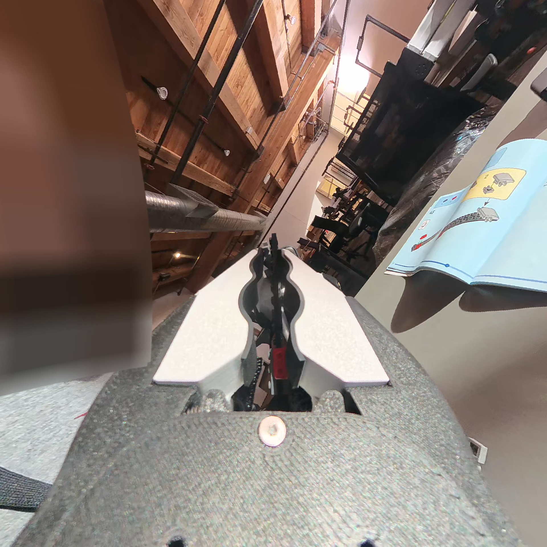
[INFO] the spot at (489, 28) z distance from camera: 765 mm
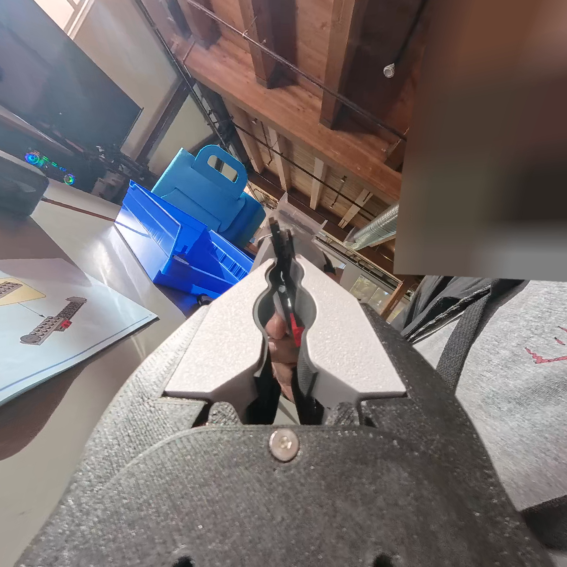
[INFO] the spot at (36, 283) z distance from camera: 215 mm
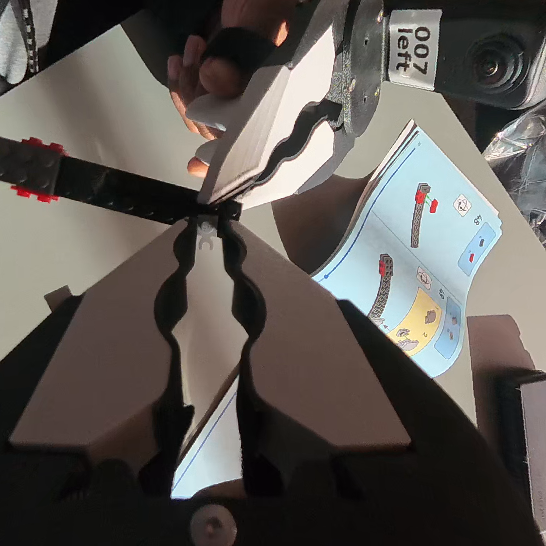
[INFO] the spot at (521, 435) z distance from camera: 371 mm
